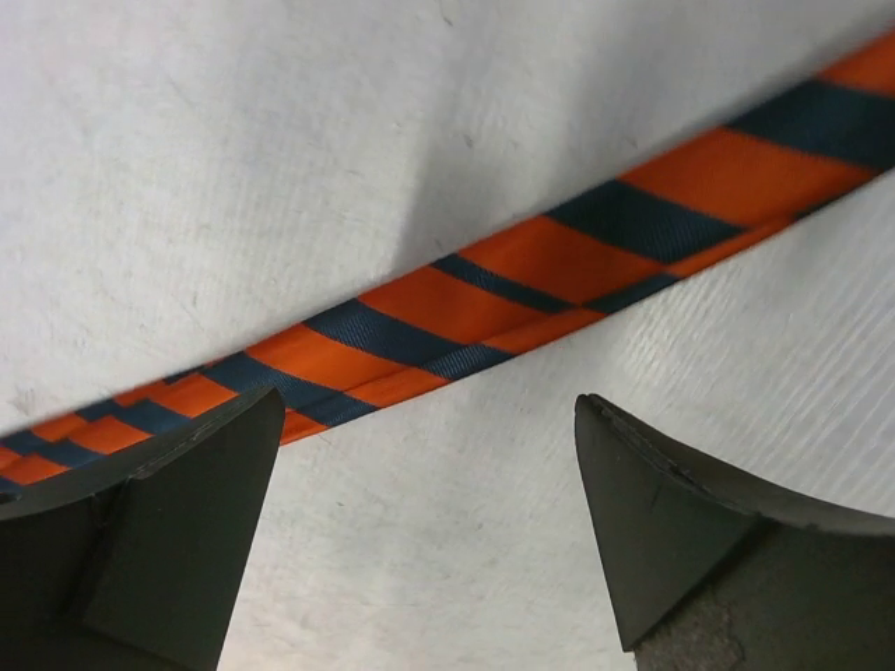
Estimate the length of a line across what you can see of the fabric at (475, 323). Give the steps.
True size ≈ 4.4 cm
Edges: (446, 258), (494, 363)
Apparent size = √((494 - 446)² + (363 - 258)²) = 115 px
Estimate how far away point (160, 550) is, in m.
0.09
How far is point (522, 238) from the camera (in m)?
0.19
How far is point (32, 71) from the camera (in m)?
0.21
